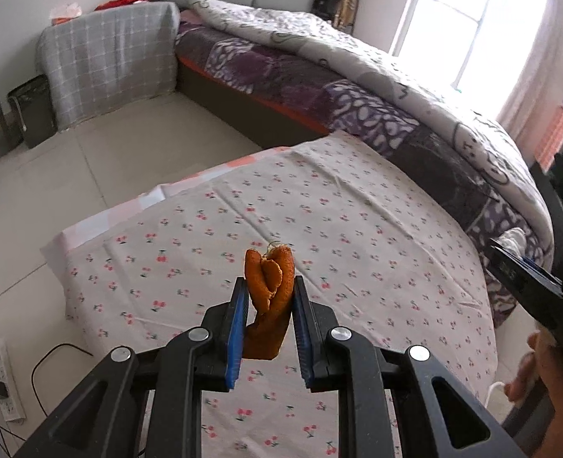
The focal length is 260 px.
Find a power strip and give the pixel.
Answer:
(3, 376)

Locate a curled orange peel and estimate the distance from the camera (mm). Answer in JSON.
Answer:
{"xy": [268, 301], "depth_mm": 102}

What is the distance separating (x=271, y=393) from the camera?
235 millimetres

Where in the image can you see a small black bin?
[32, 109]

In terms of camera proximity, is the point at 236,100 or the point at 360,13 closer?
the point at 236,100

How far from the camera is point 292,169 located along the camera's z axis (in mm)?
468

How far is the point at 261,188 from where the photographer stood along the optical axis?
422 mm

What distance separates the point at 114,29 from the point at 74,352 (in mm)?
1190

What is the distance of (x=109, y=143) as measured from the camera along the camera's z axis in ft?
2.67

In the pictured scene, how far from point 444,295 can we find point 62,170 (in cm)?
117.4

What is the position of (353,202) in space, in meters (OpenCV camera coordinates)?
(0.129, -0.047, 0.445)

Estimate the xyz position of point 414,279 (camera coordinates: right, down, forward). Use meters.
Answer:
(0.215, 0.082, 0.371)

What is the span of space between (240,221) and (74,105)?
109.5 centimetres

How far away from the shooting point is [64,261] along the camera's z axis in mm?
266

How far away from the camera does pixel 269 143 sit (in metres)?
0.89

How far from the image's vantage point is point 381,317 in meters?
0.32

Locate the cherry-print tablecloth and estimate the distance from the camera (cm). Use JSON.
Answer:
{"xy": [316, 213], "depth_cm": 41.1}

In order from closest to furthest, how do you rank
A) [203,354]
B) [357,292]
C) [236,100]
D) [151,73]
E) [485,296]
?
1. [203,354]
2. [357,292]
3. [485,296]
4. [236,100]
5. [151,73]

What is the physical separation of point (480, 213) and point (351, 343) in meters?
0.62

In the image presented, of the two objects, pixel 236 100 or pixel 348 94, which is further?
pixel 236 100

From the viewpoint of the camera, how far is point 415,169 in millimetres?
554
